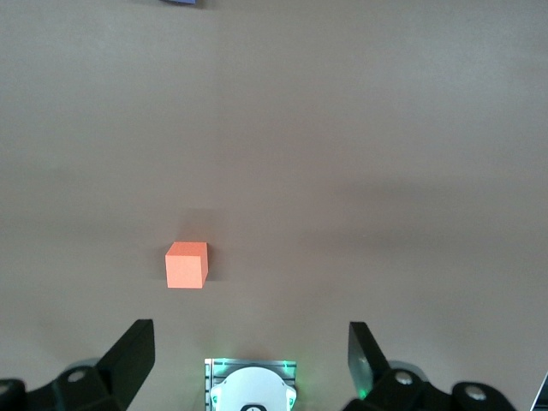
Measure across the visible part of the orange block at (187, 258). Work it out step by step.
True span ~ 8.3 cm
Endpoints: (187, 241), (187, 288)
Span in pixels = 288 - 241 = 47 px
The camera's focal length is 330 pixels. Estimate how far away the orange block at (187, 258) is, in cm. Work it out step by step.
Depth = focal length * true span / span in pixels = 330 * 8.3 / 47 = 58.3 cm
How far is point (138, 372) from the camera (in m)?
0.134
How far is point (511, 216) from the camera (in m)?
0.618
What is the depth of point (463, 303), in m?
0.677
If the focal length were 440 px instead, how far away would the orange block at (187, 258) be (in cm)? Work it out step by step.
Depth = focal length * true span / span in pixels = 440 * 8.3 / 47 = 77.7 cm
